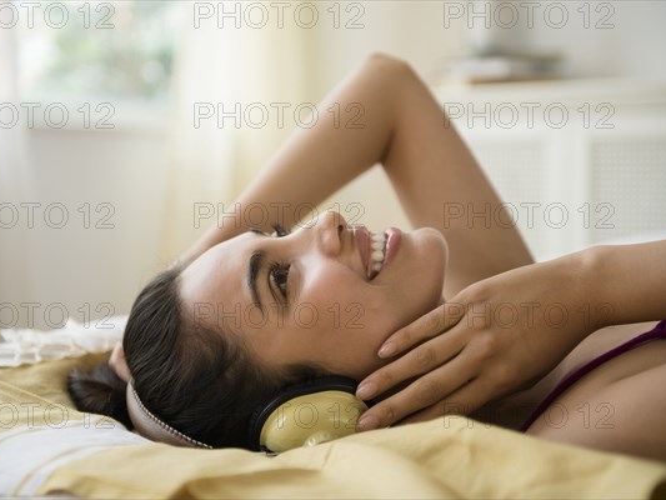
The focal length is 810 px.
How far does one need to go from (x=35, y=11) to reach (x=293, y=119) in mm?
1319

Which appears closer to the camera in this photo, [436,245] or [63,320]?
[436,245]

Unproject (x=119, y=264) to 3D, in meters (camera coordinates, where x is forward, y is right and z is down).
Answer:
(3.44, -0.91, 0.06)

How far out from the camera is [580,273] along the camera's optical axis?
3.46 feet

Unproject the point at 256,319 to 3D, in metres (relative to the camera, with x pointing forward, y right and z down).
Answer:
(1.11, -0.11, 0.10)

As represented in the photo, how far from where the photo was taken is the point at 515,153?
3545 millimetres

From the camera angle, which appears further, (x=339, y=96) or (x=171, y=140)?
(x=171, y=140)

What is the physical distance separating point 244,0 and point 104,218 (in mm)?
1252

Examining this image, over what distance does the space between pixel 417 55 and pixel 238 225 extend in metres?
2.92

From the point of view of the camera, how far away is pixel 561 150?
11.2 feet

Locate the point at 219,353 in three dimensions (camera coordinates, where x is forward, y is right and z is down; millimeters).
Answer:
(1111, -157, 142)

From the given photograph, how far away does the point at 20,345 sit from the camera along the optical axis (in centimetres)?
143

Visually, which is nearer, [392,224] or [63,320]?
[63,320]

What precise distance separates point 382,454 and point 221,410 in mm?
388

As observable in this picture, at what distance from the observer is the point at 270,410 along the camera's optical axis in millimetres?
1060

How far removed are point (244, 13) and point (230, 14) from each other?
0.08 m

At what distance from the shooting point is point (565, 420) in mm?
986

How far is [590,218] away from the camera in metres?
3.36

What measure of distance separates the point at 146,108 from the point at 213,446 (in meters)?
2.87

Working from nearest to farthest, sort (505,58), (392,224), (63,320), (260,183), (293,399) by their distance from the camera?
1. (293,399)
2. (260,183)
3. (63,320)
4. (505,58)
5. (392,224)

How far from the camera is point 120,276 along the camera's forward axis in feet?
11.3

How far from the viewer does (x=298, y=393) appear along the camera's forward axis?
1.06m

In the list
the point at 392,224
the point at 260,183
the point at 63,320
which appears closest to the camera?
the point at 260,183
